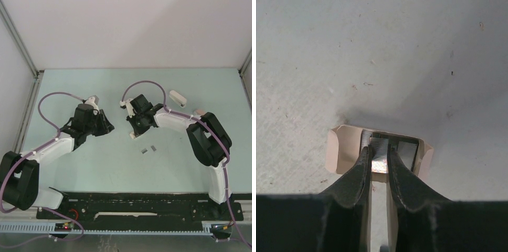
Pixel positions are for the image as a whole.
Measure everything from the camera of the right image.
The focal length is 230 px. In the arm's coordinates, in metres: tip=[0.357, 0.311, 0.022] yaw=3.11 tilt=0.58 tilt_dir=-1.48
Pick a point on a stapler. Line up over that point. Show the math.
Stapler: at (341, 152)
Where the gripper would land: (380, 146)
Gap right in the image ≈ -0.025 m
Gap up in the image ≈ -0.002 m
Image right, in the arm's axes = (cos(yaw), sin(yaw)) = (cos(3.11), sin(3.11)) = (-1.000, 0.032)
Image up, in the arm's axes = (-sin(yaw), cos(yaw)) = (-0.032, -1.000)
Move = gap right × image right + gap up × image up = -0.025 × (-1.000, 0.032) + (-0.002) × (-0.032, -1.000) = (0.025, 0.001) m
New position = tip + move = (0.357, 0.311) + (0.025, 0.001) = (0.382, 0.312) m
Length of the move = √(0.025² + 0.001²) = 0.025 m
Lined up before the move (within 0.02 m)? 0.025 ≥ 0.02, so no
